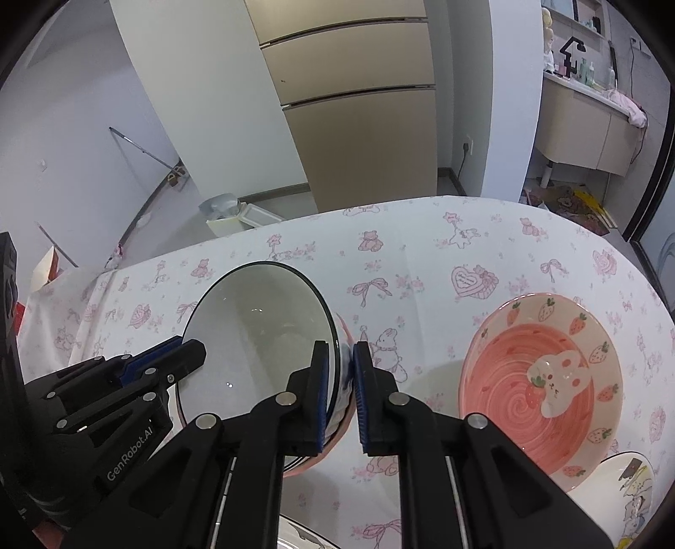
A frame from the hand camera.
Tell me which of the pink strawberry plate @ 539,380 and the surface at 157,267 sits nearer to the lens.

The pink strawberry plate @ 539,380.

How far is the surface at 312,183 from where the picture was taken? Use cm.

Approx. 98.8 cm.

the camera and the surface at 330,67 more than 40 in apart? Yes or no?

No.

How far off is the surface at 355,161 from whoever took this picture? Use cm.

Approx. 89.1 cm.

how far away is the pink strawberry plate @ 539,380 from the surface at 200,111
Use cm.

Approx. 169.3 cm.

